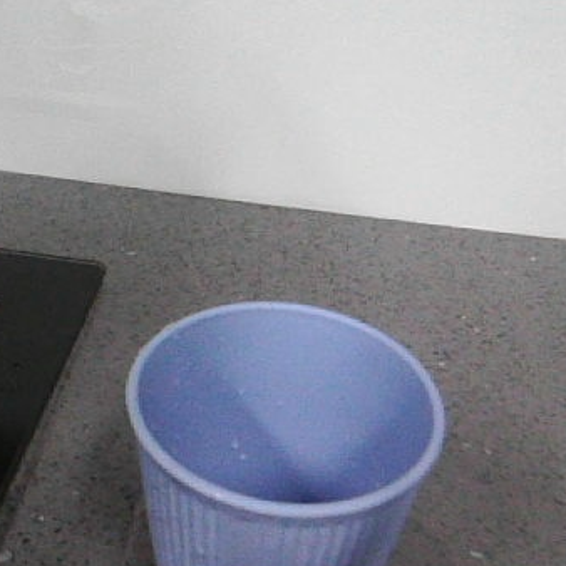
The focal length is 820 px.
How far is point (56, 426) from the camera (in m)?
0.346
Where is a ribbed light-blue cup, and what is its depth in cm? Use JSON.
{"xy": [292, 426], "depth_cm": 26.0}
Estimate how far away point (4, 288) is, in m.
0.412
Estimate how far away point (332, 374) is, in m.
0.250
